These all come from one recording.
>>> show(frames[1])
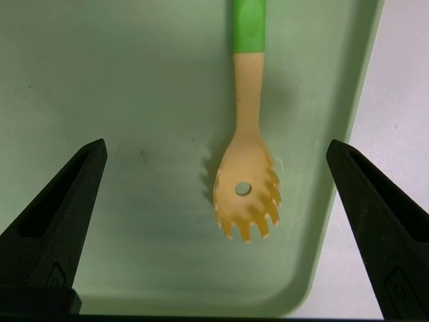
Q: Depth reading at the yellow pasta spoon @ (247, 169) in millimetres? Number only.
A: 162
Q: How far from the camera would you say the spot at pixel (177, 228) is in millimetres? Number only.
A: 183
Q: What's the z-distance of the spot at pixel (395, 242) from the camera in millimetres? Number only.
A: 79
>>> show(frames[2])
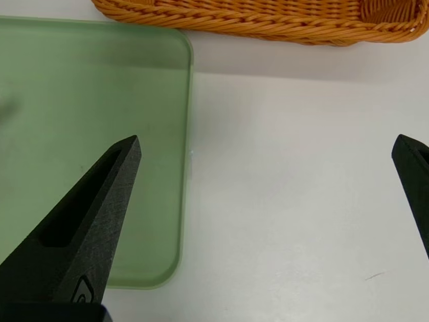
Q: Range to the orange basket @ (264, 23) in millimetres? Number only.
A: 276
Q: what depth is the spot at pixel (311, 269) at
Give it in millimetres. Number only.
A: 335
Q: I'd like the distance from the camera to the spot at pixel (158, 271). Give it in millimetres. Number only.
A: 338
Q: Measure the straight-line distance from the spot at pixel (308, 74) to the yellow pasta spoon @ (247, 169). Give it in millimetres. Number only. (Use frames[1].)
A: 59
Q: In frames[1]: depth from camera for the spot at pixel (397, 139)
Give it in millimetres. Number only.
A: 173
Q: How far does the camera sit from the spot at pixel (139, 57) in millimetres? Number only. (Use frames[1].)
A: 146
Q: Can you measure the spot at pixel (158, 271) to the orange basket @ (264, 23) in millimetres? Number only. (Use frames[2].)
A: 255
